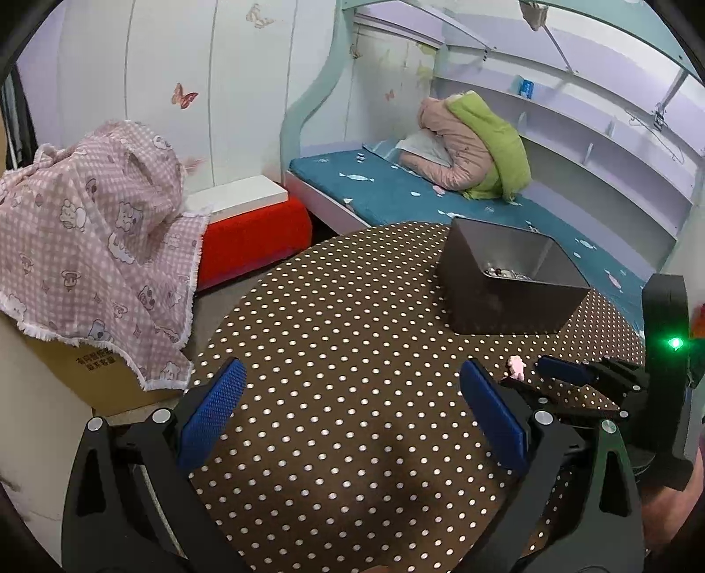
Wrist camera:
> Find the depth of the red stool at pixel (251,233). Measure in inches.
I'd estimate 42.9 in.
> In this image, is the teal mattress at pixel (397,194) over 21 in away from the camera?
yep
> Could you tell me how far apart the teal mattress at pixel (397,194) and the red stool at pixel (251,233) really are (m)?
It's about 0.654 m.
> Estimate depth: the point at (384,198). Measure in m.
Maybe 1.085 m.
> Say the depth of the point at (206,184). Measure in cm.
Depth: 113.7 cm.
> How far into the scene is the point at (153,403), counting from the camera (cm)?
68.4 cm from the camera.
